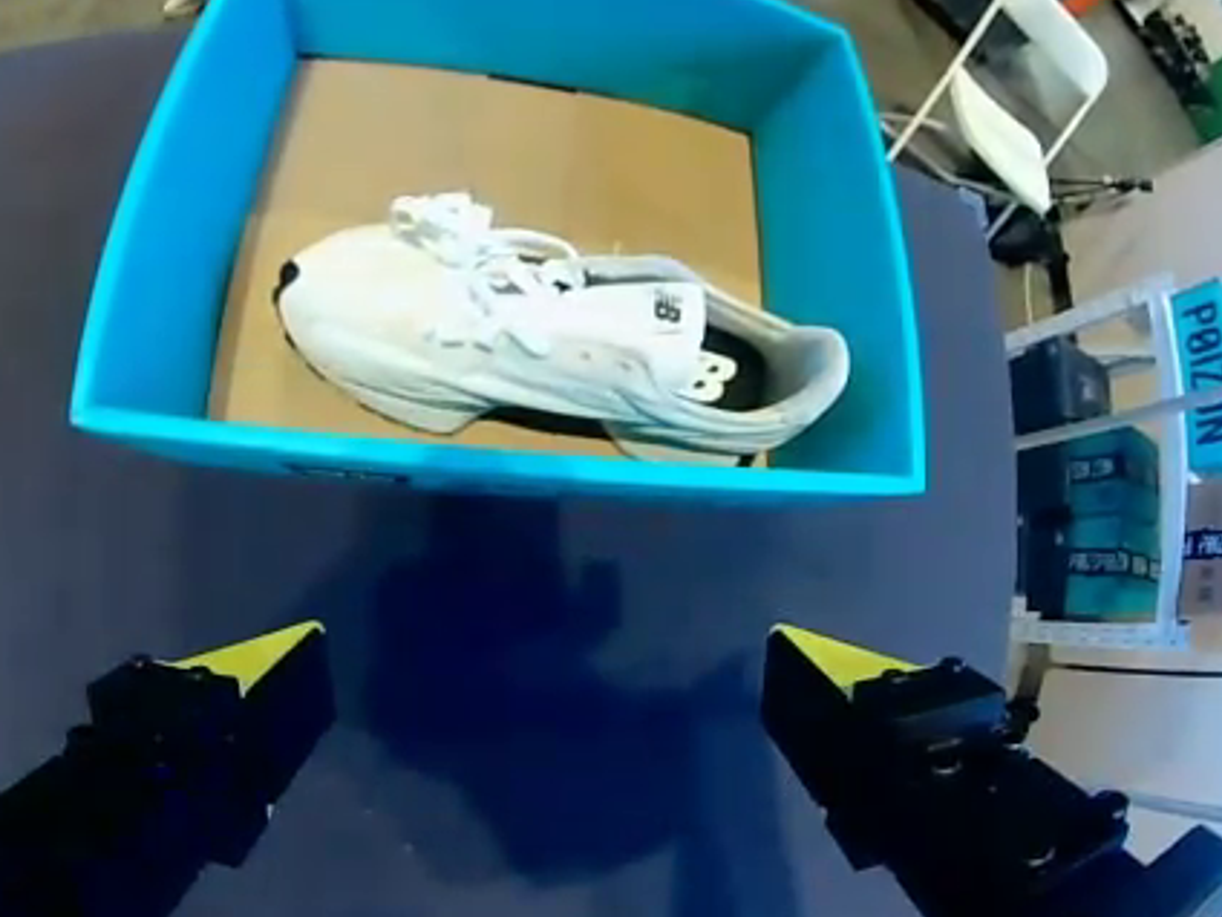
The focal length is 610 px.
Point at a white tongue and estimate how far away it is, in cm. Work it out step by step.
Location: (661, 318)
Endpoints: (580, 335), (701, 335)
Apparent size = 701 − 580 = 121 px
Real size ≈ 5.2 cm
Depth = focal length × real size ÷ apparent size = 610 × 5.2 ÷ 121 = 26.2 cm
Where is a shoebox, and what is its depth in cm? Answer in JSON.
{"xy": [629, 102], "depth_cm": 41.2}
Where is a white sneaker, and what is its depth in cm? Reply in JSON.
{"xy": [442, 318], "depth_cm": 27.1}
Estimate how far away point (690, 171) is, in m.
0.415
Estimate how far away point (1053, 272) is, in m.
1.763
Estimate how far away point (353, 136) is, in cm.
35.9
